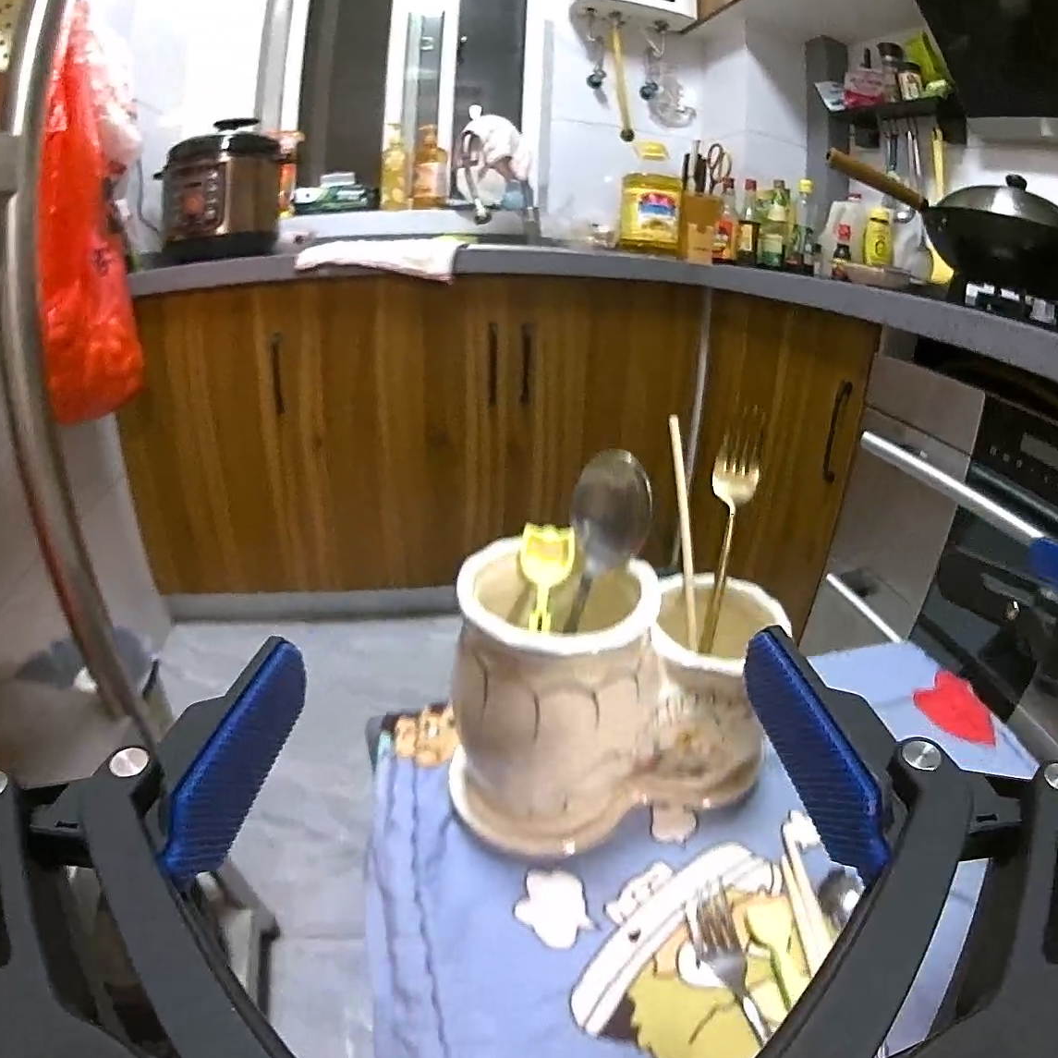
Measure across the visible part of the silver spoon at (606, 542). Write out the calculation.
Actual size ≈ 2.9 cm
Edges: (577, 540), (642, 545)
Size in the image = sqrt((642 - 577)^2 + (545 - 540)^2) = 65 px
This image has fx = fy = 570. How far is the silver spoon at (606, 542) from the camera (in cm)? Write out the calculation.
Depth = focal length * actual size / size in the image = 570 * 2.9 / 65 = 25.4 cm
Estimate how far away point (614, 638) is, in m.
0.202
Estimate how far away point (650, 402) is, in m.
1.132
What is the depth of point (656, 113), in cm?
136.8
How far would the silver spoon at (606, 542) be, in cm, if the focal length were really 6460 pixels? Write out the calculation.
Depth = focal length * actual size / size in the image = 6460 * 2.9 / 65 = 288.2 cm
